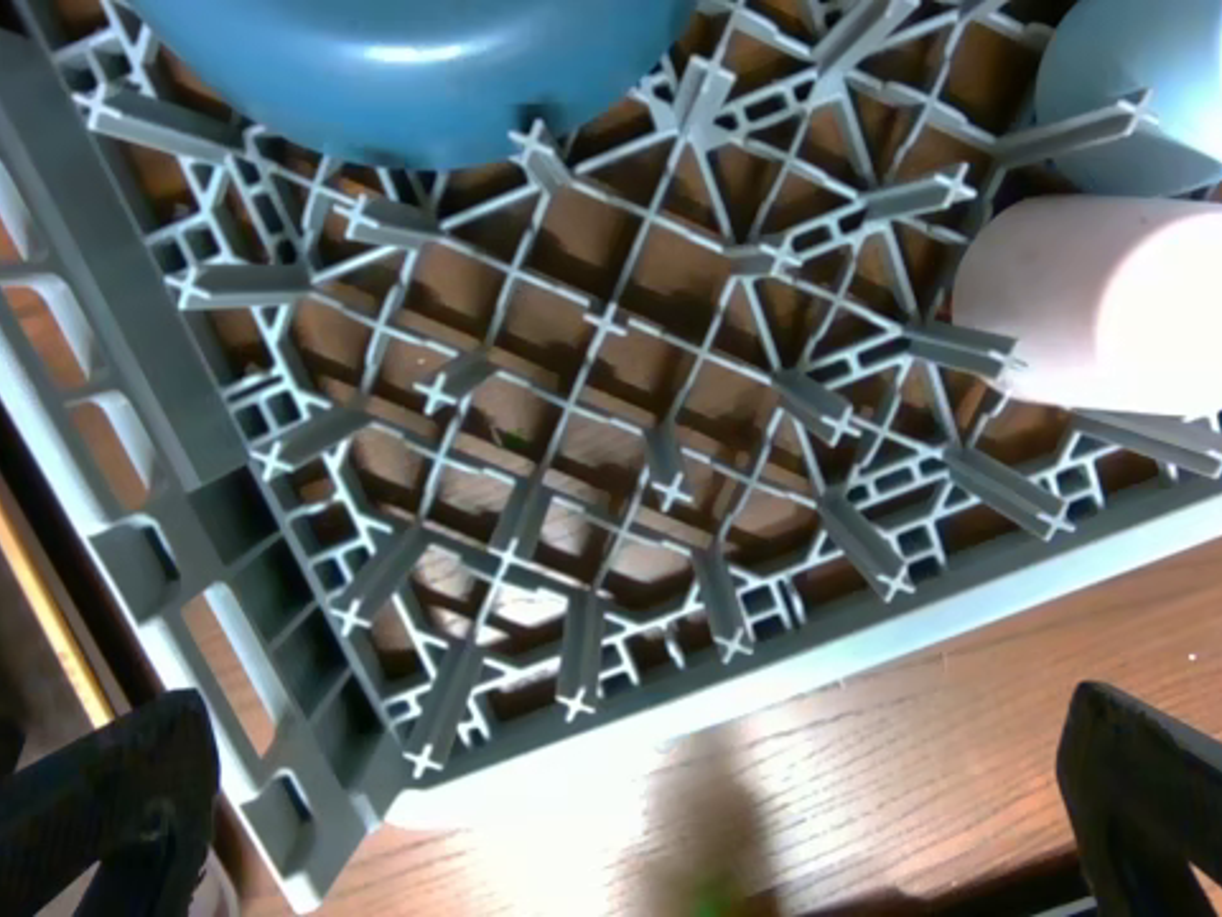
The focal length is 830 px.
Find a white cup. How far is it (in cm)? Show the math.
Location: (1144, 291)
Opposite edges: (1119, 411), (1135, 200)
Size in pixels = √((1135 − 1119)² + (411 − 200)²) = 212 px
Actual size ≈ 6.0 cm
Distance from the camera = focal length × actual size ÷ size in pixels = 830 × 6.0 ÷ 212 = 23.5 cm
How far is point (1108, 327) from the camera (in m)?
0.224
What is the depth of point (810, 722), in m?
0.366
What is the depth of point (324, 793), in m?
0.292
